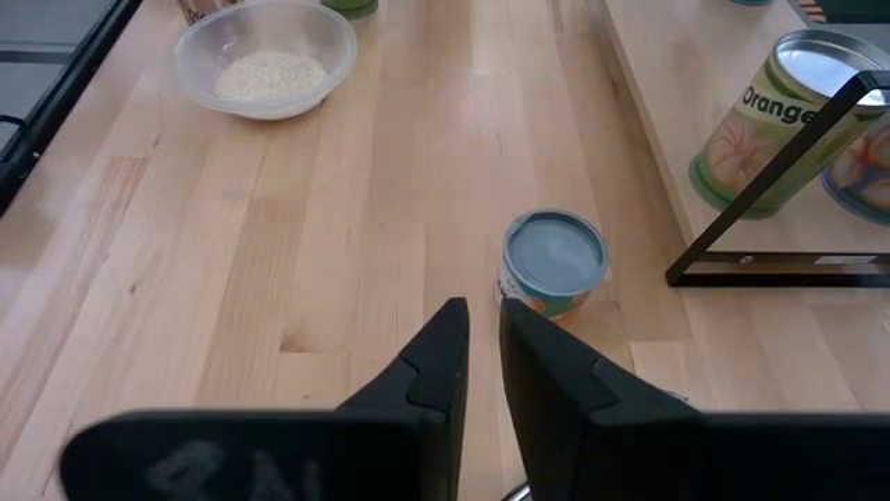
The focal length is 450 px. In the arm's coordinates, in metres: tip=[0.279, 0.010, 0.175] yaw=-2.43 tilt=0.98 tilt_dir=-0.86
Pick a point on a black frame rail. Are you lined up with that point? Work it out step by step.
Black frame rail: at (814, 269)
Going straight down, the gripper lands at: (452, 471)
Error right in the image ≈ 0.259 m
Error up in the image ≈ 0.129 m
Image right, in the arm's axes = (cos(yaw), sin(yaw)) = (cos(-2.43), sin(-2.43)) = (-0.757, -0.653)
Image up, in the arm's axes = (-sin(yaw), cos(yaw)) = (0.653, -0.757)
Move = error right × image right + error up × image up = 0.259 × (-0.757, -0.653) + 0.129 × (0.653, -0.757) = (-0.112, -0.267) m
Target = tip + move = (0.279, 0.010) + (-0.112, -0.267) = (0.167, -0.257) m
Distance to move = √((-0.112)² + (-0.267)²) = 0.290 m
Lined up (within 0.02 m)? 0.290 ≥ 0.02, so no
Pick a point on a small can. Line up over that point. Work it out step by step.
Small can: at (554, 255)
Going straight down, the gripper lands at: (452, 471)
Error right in the image ≈ 0.063 m
Error up in the image ≈ 0.116 m
Image right, in the arm's axes = (cos(yaw), sin(yaw)) = (cos(-2.43), sin(-2.43)) = (-0.757, -0.653)
Image up, in the arm's axes = (-sin(yaw), cos(yaw)) = (0.653, -0.757)
Move = error right × image right + error up × image up = 0.063 × (-0.757, -0.653) + 0.116 × (0.653, -0.757) = (0.028, -0.129) m
Target = tip + move = (0.279, 0.010) + (0.028, -0.129) = (0.307, -0.119) m
Distance to move = √(0.028² + (-0.129)²) = 0.132 m
Lined up already (within 0.02 m)? 0.132 ≥ 0.02, so no
